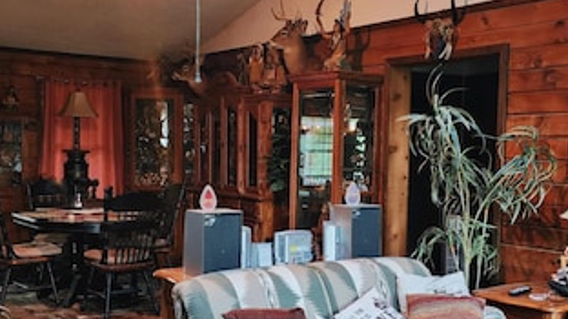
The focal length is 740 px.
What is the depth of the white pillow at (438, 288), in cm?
392.2
